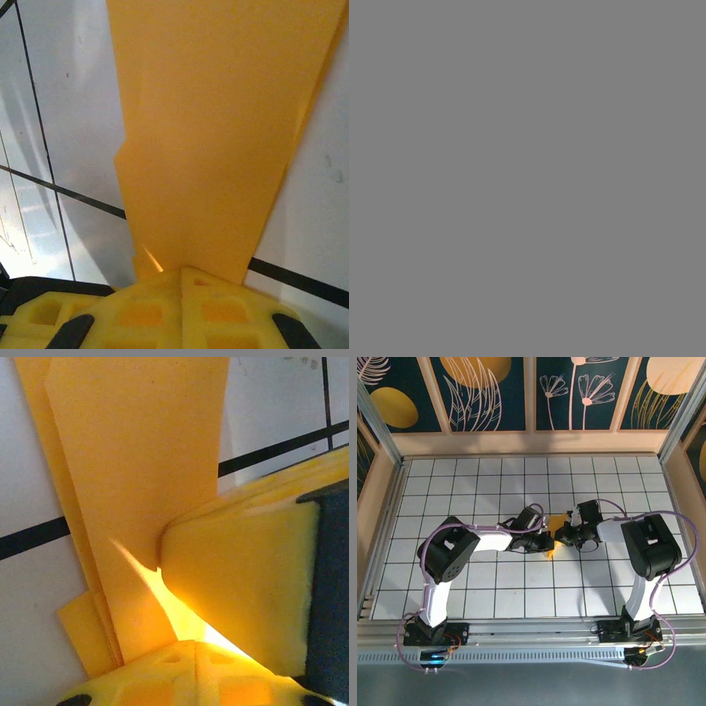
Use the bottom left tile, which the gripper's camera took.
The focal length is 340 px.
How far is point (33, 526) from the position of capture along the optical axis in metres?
0.066

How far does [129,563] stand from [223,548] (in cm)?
2.4

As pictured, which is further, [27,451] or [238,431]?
[238,431]

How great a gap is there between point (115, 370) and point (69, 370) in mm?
10

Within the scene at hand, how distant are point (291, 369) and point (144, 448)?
0.069 m

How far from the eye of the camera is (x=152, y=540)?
8.3cm

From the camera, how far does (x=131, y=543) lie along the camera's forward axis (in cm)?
7.9

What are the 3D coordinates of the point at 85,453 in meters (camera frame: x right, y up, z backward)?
(-0.018, 0.016, -0.070)

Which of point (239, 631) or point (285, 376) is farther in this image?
point (285, 376)

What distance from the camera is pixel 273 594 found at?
0.059 metres

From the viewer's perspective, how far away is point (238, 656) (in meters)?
0.080

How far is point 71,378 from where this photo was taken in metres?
0.066

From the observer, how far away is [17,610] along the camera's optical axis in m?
0.066

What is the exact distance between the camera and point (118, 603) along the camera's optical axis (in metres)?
0.079

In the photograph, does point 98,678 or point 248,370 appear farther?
point 248,370

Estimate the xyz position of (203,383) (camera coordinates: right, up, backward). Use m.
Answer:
(0.008, 0.038, -0.088)

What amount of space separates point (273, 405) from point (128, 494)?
6.3cm

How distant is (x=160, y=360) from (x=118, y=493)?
0.033m

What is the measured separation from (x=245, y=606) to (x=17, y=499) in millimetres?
48

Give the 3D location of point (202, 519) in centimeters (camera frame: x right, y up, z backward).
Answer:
(0.6, 0.3, -7.2)

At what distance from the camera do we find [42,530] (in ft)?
0.222
